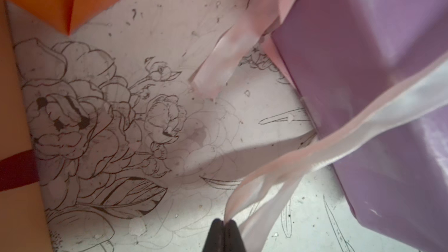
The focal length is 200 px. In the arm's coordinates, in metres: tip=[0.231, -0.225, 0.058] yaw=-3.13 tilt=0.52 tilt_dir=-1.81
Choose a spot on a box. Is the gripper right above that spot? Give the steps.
Box: at (413, 36)
Where the gripper would land: (216, 195)
Gap right in the image ≈ 0.067 m
Gap up in the image ≈ 0.078 m
Image right, in the arm's axes = (cos(yaw), sin(yaw)) = (cos(-3.13), sin(-3.13)) = (-1.000, -0.012)
Image up, in the arm's axes = (-sin(yaw), cos(yaw)) = (0.012, -1.000)
Move = gap right × image right + gap up × image up = 0.067 × (-1.000, -0.012) + 0.078 × (0.012, -1.000) = (-0.066, -0.079) m
Goal = tip + move = (0.231, -0.225) + (-0.066, -0.079) = (0.165, -0.304) m
Length of the move = √((-0.066)² + (-0.079)²) = 0.103 m
Lined up (within 0.02 m)? 0.103 ≥ 0.02, so no
